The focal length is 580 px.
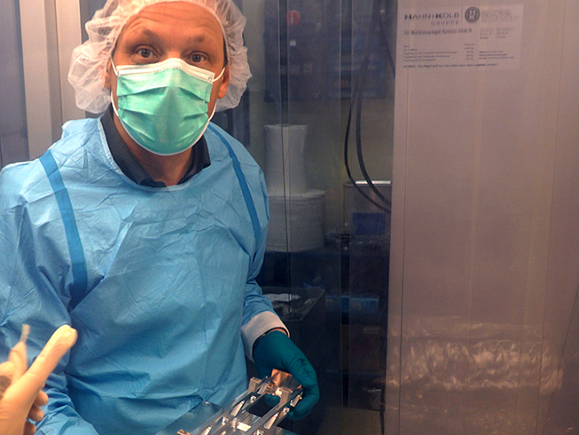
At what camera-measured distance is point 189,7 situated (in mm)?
1013

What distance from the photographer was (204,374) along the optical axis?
1050mm

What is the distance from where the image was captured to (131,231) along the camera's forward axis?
986 mm

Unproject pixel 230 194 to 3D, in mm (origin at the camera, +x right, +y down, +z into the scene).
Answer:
(-118, -45, 1162)

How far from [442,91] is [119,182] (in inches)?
31.6

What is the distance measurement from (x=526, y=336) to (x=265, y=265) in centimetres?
68

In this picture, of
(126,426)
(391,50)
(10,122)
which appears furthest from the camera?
(391,50)

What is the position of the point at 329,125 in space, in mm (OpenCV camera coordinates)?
(94, -221, 1418)

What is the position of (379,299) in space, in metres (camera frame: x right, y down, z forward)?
(0.23, 0.21, 1.54)

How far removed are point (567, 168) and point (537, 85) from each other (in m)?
0.21

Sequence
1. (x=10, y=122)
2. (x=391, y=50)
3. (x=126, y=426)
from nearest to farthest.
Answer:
(x=126, y=426) → (x=10, y=122) → (x=391, y=50)

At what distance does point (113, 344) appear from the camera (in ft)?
3.21

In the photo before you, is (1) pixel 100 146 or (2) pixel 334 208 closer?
(1) pixel 100 146

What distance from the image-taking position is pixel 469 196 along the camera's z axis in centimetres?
146

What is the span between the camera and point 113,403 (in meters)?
0.98

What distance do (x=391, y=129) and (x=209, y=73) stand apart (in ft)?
1.84

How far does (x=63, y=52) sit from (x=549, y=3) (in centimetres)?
110

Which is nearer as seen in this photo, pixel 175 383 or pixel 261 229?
pixel 175 383

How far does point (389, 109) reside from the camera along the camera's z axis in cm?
144

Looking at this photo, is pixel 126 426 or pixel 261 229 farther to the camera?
pixel 261 229

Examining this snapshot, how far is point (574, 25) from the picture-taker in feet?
4.56

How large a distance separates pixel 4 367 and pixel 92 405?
401 mm

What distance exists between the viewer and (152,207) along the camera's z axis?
1017 millimetres
